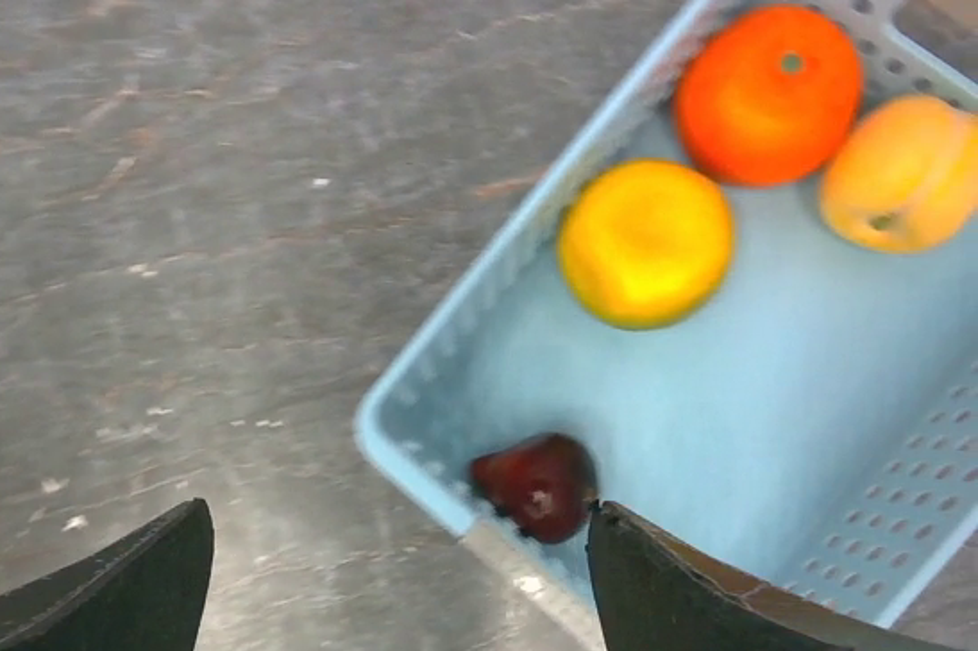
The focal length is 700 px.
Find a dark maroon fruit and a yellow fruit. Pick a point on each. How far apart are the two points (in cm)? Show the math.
Dark maroon fruit: at (537, 487), depth ≈ 31.0 cm
Yellow fruit: at (644, 242), depth ≈ 29.6 cm
Gap in the image plane ≈ 11.4 cm
Depth gap = 31.0 − 29.6 = 1.4 cm
Distance = √(gap in the image plane² + depth gap²) = √(11.4² + 1.4²) = 11.5 cm
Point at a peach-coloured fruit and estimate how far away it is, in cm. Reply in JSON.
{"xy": [903, 170], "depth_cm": 29.1}
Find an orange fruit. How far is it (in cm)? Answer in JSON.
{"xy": [767, 95], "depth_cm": 29.8}
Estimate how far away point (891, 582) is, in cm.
26.1
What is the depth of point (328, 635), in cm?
36.4
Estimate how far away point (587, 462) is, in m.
0.321
